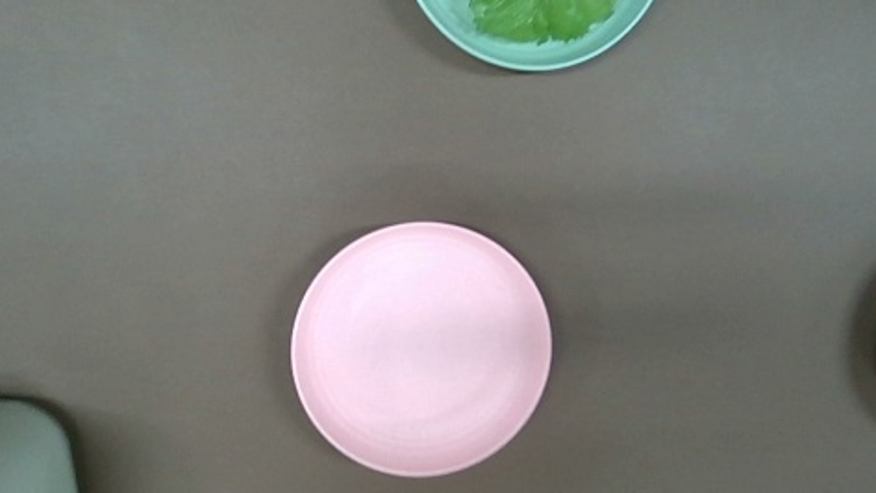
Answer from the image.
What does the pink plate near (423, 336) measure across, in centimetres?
From the image, the width of the pink plate near (423, 336) is estimated at 20.1 cm.
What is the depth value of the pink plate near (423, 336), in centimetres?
Relative to the camera, the pink plate near (423, 336) sits at a depth of 56.8 cm.
